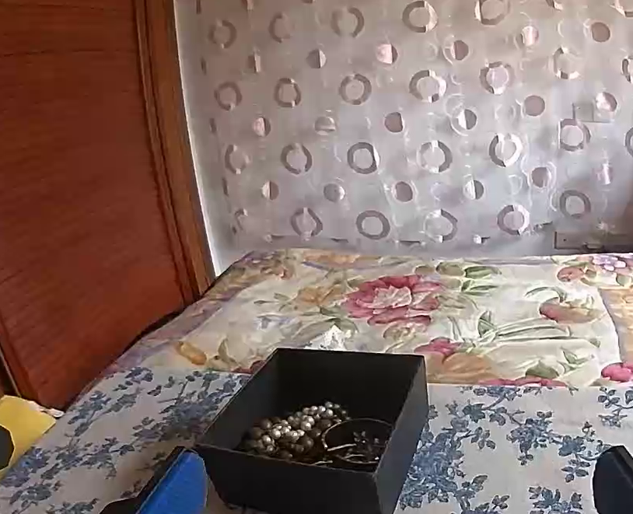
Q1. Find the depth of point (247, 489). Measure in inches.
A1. 11.4 inches

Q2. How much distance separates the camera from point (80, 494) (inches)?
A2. 13.2 inches

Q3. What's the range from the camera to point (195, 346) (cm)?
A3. 107.2 centimetres

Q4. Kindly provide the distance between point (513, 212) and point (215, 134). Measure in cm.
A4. 150.7 centimetres

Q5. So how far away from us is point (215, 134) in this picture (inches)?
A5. 93.7 inches

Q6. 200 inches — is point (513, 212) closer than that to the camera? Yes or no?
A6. yes

